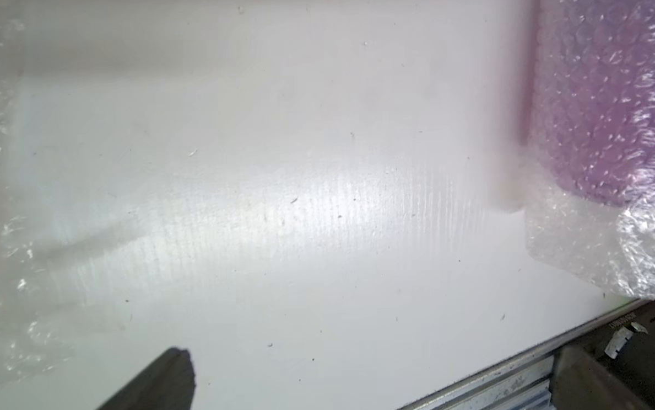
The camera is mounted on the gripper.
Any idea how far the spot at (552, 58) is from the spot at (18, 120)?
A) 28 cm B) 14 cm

A

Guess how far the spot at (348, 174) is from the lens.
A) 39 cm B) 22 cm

B

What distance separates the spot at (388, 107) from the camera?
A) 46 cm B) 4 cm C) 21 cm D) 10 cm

C

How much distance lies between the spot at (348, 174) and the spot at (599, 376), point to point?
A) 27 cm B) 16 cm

B

